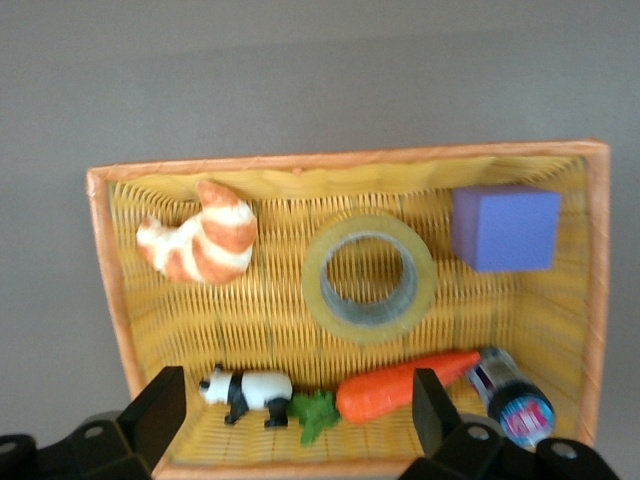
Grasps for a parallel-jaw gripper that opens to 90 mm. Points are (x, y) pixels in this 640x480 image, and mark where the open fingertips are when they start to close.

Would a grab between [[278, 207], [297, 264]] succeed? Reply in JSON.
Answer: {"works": false, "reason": "finger_hits_object"}

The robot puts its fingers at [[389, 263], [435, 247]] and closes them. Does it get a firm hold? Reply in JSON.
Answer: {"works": true}

